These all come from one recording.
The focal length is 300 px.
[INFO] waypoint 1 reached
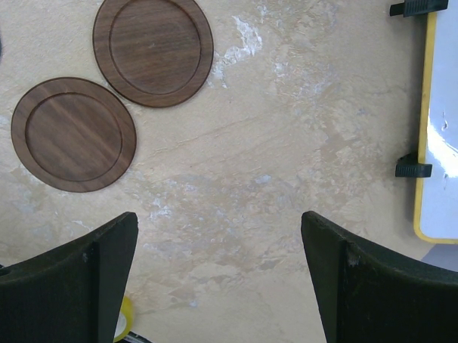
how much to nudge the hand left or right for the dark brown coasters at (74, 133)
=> Left 11.3 centimeters
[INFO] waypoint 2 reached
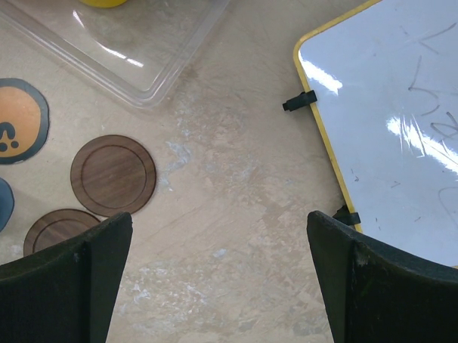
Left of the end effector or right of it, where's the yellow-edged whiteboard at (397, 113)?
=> Right
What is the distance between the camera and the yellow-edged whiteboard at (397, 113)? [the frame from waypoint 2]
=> About 30.4 centimeters
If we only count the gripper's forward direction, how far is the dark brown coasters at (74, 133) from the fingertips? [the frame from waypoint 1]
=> About 9.4 centimeters
